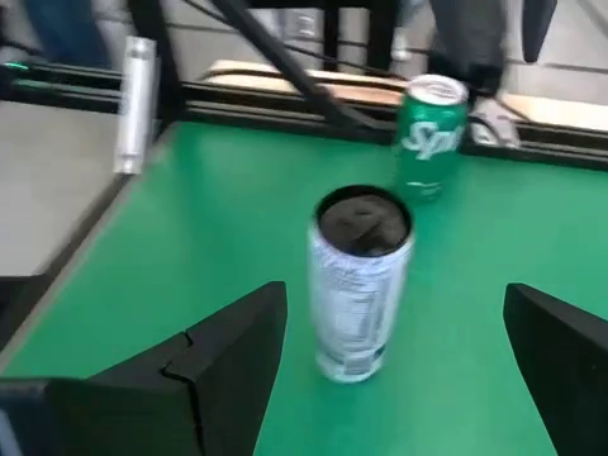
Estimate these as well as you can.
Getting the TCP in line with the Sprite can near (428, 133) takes 5.3 cm right and 0.4 cm up.
